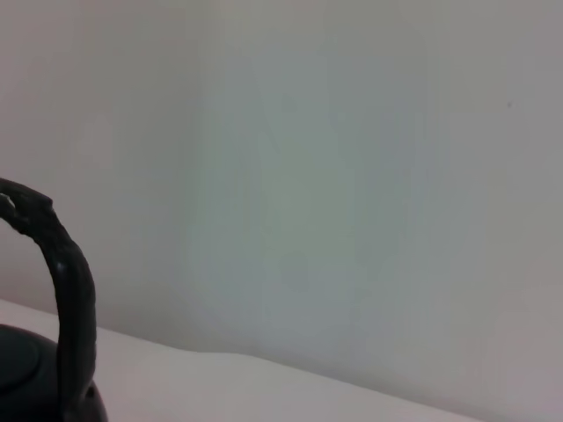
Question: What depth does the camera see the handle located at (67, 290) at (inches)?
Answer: 7 in or so.

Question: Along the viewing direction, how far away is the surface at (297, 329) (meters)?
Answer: Approximately 0.45 m.

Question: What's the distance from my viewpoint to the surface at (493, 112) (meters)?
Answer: Roughly 0.39 m from the viewpoint.

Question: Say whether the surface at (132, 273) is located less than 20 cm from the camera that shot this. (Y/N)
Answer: N

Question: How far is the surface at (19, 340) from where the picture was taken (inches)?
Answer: The depth is 9 in.

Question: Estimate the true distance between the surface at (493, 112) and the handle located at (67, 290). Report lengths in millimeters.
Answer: Around 317 mm.

